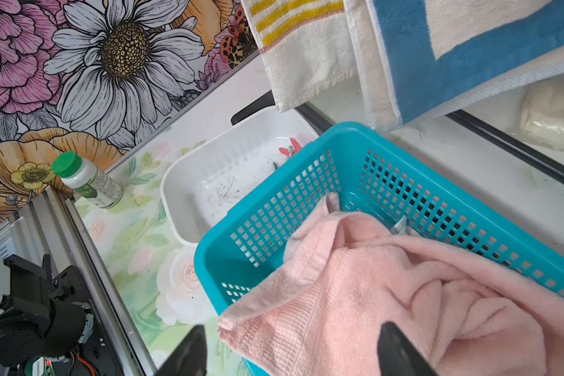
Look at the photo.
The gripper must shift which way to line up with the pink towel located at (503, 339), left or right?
right
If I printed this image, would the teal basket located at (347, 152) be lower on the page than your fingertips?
no
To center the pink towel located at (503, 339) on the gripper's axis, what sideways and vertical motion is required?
right 17.8 centimetres and down 13.5 centimetres
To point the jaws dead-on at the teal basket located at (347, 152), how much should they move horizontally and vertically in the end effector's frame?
right 7.2 centimetres and down 5.6 centimetres
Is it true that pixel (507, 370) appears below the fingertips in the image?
yes
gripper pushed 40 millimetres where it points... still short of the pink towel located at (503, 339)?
yes
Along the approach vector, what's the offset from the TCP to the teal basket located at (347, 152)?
28.9 centimetres
